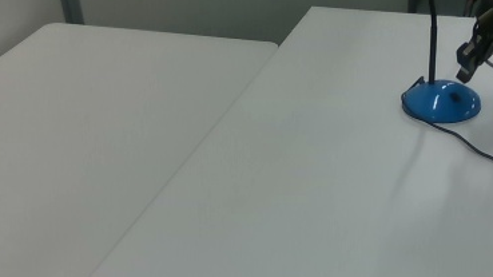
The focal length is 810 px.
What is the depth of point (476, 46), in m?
1.283
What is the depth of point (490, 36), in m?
1.282
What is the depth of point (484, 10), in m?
1.248
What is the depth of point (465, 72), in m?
1.358
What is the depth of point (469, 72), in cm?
136.1
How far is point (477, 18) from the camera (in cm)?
126.5
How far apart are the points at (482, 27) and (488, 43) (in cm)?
3.9
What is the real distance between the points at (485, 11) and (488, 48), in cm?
7.1
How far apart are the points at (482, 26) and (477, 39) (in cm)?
2.5
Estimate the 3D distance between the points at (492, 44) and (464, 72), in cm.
8.3
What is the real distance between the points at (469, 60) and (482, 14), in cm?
7.4
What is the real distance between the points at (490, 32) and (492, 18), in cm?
2.5
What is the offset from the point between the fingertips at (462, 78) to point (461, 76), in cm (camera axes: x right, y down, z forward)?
-0.6, 0.1, -1.5
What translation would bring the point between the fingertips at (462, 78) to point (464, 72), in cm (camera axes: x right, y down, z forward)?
-0.4, -0.4, -2.5
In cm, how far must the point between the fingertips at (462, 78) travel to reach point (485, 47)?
9.3
